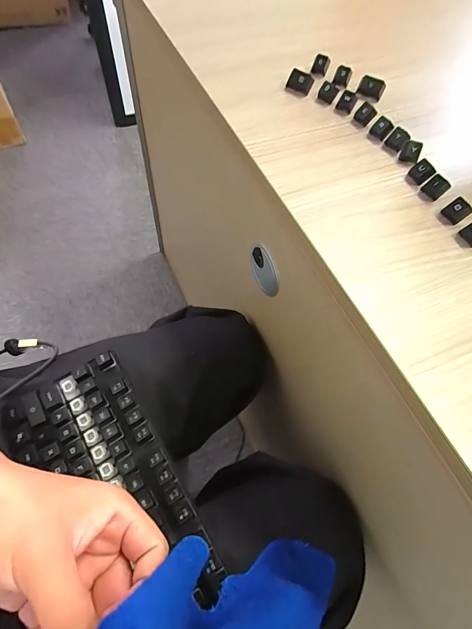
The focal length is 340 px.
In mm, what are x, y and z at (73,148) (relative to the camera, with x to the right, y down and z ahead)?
(-649, -662, 1347)

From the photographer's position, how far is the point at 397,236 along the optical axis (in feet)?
0.908

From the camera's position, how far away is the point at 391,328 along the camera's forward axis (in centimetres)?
23.6

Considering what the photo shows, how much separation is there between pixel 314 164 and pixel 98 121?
153.9cm

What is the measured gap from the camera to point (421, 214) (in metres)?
0.295

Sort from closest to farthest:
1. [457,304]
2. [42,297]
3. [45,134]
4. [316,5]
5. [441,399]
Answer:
1. [441,399]
2. [457,304]
3. [316,5]
4. [42,297]
5. [45,134]

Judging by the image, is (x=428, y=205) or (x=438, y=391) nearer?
(x=438, y=391)

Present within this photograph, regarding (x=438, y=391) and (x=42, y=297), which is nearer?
(x=438, y=391)

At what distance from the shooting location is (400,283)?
255mm

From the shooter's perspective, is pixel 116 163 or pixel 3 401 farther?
pixel 116 163

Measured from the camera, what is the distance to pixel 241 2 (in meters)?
0.468

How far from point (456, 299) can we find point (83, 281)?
1.075 meters

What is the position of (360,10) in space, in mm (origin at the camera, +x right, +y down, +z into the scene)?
(179, -435, 483)

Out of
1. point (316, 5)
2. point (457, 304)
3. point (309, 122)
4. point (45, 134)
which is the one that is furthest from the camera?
point (45, 134)

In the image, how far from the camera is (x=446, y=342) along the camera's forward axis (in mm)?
233

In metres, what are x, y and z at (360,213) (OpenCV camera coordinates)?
(0.106, -0.086, 0.288)

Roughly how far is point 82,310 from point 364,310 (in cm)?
99.3

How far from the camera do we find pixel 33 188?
1.232m

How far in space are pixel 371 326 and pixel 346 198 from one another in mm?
126

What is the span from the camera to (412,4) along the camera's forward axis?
1.716 ft

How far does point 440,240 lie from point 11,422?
1.466ft

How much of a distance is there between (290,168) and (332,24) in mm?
315

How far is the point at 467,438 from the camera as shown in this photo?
202mm
